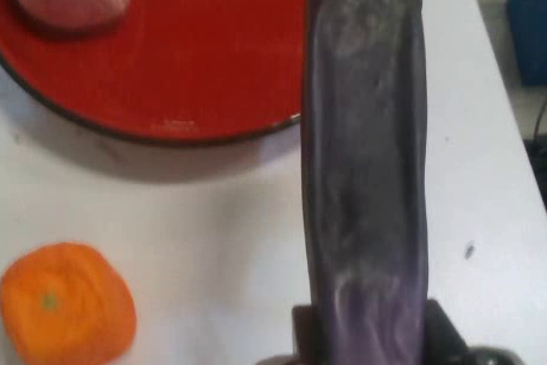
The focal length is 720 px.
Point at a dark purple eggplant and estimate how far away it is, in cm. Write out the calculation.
Location: (363, 100)
Edge pixels: (304, 200), (424, 197)
Apparent size = √((424 - 304)² + (200 - 197)²) = 120 px
True size ≈ 3.1 cm
Distance from the camera = focal length × true size / apparent size = 720 × 3.1 / 120 = 18.6 cm
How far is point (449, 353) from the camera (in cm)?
15.9
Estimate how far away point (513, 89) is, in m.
1.098
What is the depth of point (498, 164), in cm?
39.2
